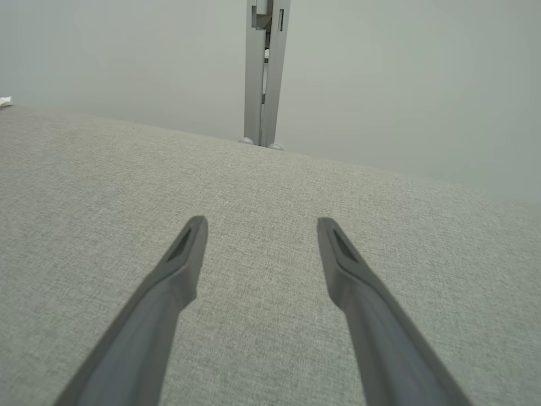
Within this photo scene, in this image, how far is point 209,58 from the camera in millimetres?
575

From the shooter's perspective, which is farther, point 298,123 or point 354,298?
point 298,123

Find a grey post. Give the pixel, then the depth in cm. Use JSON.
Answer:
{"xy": [264, 68], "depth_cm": 57.2}

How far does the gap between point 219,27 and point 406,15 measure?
337mm

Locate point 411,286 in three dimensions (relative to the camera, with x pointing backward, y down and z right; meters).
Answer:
(-0.185, 0.054, 0.091)

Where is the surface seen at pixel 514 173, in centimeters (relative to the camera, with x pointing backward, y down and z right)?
(-57.0, -5.9, 48.7)

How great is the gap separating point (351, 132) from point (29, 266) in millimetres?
576

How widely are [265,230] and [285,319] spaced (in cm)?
7.1

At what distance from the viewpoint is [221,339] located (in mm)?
143

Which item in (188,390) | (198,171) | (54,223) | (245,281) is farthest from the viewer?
(198,171)

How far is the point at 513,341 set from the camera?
163 mm

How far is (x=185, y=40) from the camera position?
0.564m

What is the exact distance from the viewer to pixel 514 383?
144mm

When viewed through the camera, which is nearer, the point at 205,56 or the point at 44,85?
the point at 205,56

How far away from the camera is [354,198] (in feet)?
0.868

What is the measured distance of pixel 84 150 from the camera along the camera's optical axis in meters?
0.285

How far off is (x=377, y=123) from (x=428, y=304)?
475 millimetres

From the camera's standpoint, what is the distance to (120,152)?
0.289 metres
